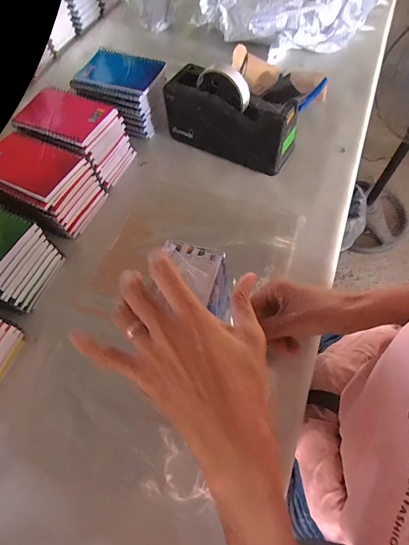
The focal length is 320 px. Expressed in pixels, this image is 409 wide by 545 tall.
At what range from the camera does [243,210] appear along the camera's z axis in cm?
46.6

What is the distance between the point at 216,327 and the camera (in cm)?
22.5

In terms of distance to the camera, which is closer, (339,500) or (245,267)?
(339,500)

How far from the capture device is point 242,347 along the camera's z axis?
0.226m

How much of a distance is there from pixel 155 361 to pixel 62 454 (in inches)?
7.98

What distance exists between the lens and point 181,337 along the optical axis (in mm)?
217

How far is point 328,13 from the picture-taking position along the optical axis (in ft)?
1.939

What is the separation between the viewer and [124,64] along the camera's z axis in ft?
1.655

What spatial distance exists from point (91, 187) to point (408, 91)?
1.018 meters

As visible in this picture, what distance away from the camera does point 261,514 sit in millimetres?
198

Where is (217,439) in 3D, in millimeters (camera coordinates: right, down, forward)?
(8, 105, 198)

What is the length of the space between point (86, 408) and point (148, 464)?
0.091 metres

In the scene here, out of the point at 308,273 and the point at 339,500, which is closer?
the point at 339,500

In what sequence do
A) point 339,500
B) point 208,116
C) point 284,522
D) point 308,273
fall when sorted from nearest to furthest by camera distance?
point 284,522 < point 339,500 < point 308,273 < point 208,116

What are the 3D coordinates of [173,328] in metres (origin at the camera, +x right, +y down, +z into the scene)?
(-0.022, 0.039, 0.221)

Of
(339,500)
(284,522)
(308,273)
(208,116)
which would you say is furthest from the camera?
(208,116)

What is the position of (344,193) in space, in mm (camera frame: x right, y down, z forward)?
(210, -119, 475)

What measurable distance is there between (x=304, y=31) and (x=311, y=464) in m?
0.720

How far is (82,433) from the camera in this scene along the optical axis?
13.31 inches

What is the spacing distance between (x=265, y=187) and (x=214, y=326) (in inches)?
12.58

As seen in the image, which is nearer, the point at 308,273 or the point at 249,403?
the point at 249,403

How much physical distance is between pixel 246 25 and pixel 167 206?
381 millimetres

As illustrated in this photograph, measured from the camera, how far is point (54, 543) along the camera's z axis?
0.936ft
